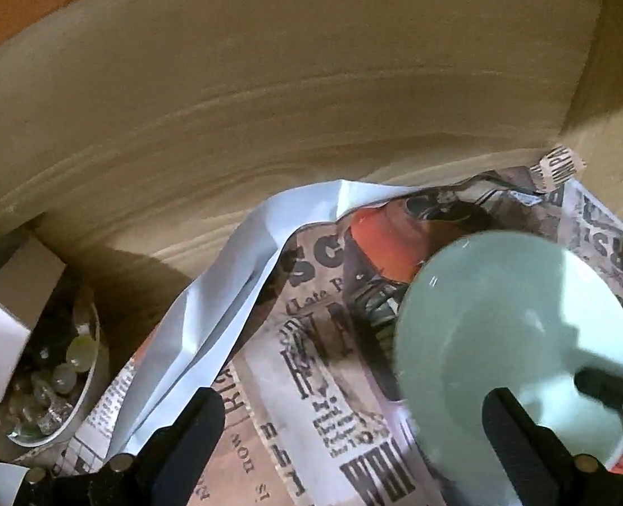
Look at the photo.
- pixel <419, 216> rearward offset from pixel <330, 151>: 5 centimetres.
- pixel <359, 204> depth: 24 centimetres.
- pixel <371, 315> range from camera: 21 centimetres.
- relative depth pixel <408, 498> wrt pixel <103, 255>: -6 centimetres.
